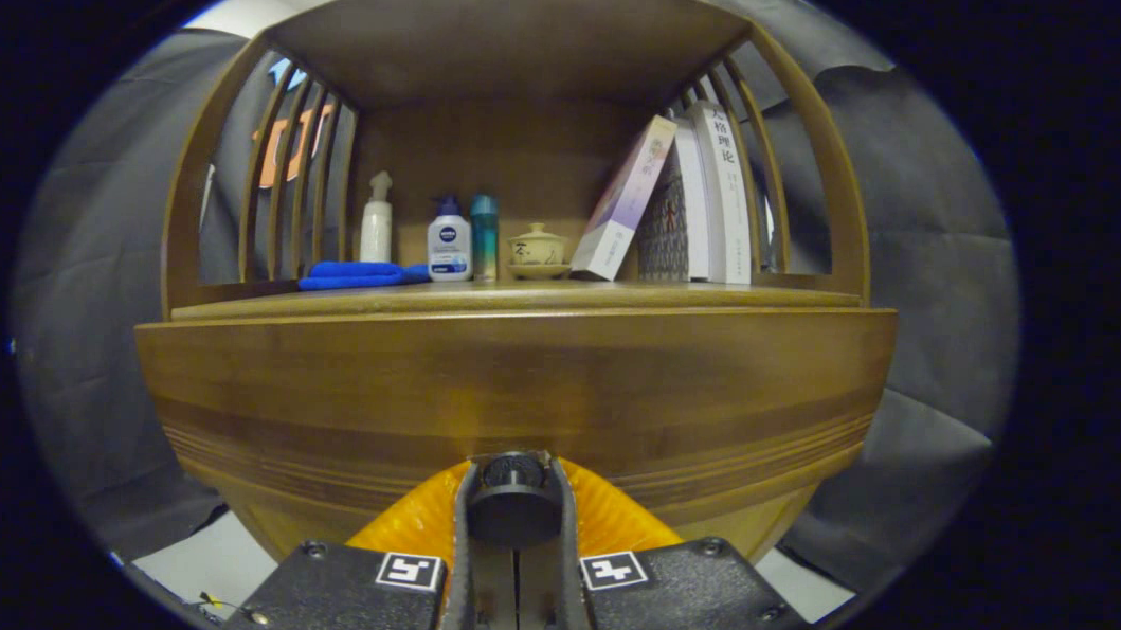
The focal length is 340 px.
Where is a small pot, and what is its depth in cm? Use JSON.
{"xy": [536, 248], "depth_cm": 41.8}
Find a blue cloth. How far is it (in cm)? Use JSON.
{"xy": [333, 274], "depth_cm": 35.4}
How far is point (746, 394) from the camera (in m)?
0.167
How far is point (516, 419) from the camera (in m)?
0.165
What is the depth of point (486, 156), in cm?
46.9
